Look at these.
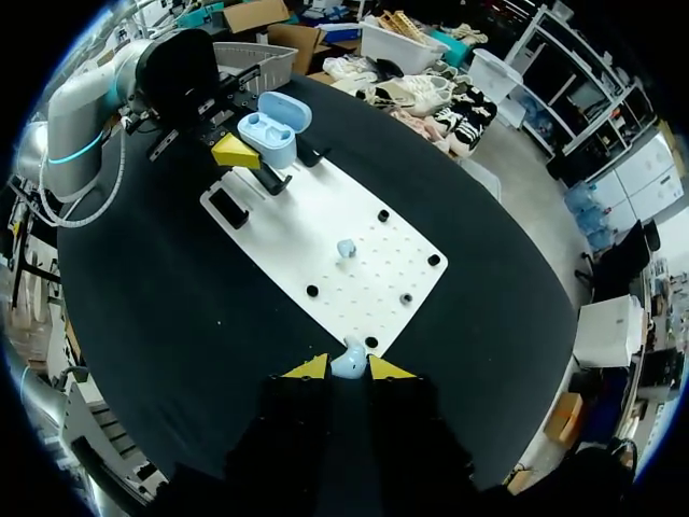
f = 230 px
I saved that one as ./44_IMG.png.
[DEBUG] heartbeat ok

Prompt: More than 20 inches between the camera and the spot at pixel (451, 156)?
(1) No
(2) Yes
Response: (2) Yes

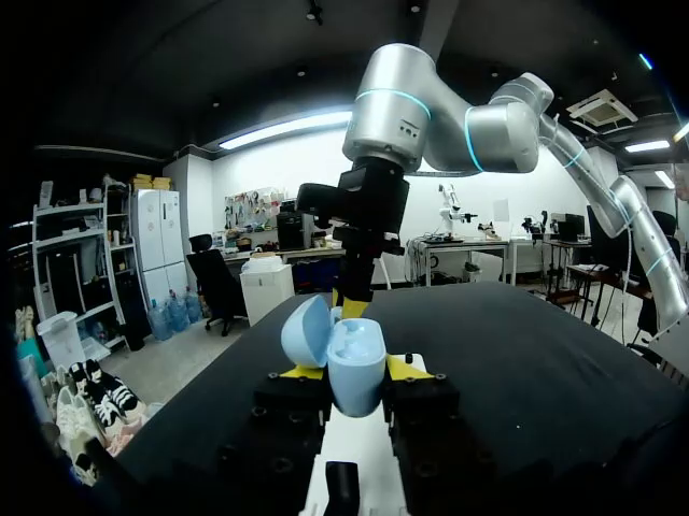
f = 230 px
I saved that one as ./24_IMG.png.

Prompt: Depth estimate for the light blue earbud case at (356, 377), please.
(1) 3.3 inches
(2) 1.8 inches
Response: (1) 3.3 inches

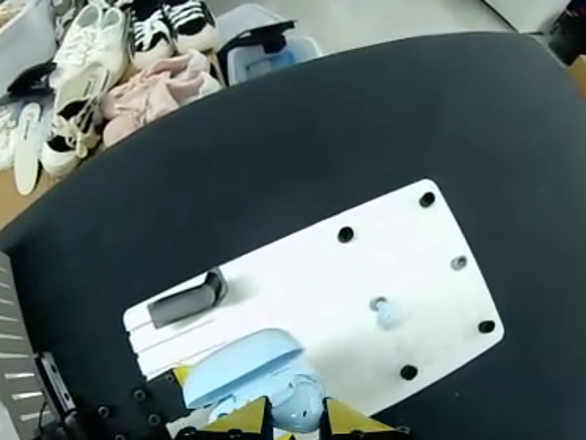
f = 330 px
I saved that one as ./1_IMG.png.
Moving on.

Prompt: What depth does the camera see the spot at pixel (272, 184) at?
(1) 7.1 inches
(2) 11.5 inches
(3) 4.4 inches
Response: (2) 11.5 inches

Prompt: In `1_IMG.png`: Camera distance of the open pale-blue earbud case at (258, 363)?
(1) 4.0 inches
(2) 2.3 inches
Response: (1) 4.0 inches

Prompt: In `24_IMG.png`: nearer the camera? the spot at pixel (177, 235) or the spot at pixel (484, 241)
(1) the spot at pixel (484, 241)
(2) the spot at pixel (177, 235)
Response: (1) the spot at pixel (484, 241)

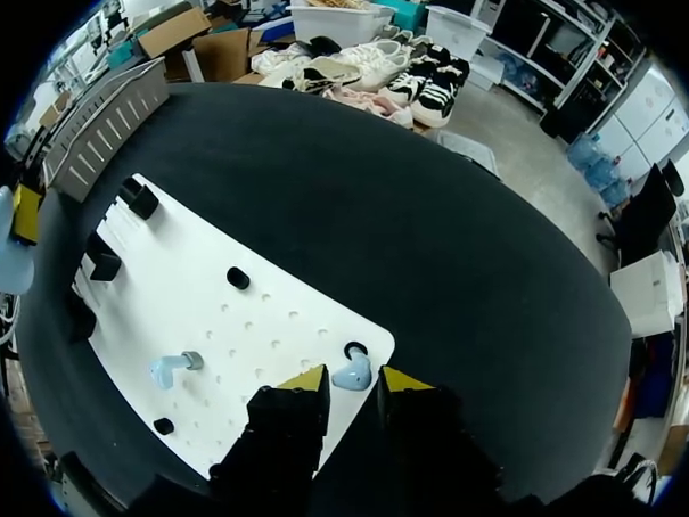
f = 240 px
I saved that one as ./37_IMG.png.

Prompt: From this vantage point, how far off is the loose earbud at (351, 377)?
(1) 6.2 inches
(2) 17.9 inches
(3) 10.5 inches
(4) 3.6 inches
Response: (4) 3.6 inches

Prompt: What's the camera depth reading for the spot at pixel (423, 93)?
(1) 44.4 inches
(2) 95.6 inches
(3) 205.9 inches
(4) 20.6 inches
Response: (4) 20.6 inches

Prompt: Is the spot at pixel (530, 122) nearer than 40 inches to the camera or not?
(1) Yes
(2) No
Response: (2) No

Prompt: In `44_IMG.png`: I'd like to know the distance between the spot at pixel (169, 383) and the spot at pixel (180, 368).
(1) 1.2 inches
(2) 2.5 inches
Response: (1) 1.2 inches

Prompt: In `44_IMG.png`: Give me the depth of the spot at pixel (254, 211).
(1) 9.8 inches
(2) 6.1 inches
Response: (1) 9.8 inches

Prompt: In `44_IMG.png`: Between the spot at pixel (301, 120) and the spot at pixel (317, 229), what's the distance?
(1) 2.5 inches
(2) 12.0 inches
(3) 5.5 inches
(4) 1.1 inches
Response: (3) 5.5 inches

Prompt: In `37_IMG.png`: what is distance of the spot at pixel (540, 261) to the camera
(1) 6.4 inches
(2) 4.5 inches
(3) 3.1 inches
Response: (1) 6.4 inches

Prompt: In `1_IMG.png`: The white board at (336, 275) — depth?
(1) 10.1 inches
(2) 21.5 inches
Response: (1) 10.1 inches

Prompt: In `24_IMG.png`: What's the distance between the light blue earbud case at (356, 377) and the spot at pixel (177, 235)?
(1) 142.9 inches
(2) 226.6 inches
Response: (1) 142.9 inches

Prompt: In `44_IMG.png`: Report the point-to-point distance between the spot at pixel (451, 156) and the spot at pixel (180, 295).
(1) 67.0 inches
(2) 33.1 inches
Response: (2) 33.1 inches

